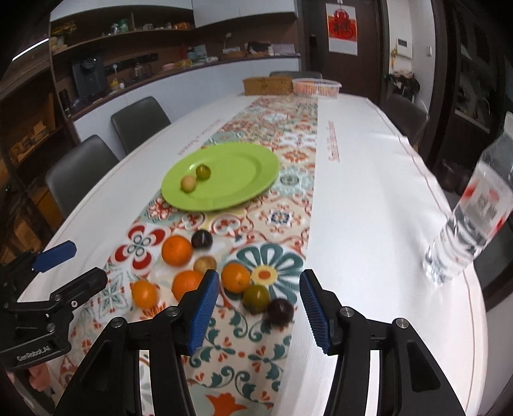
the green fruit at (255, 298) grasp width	0.027 m.
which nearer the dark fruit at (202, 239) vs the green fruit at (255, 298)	The green fruit.
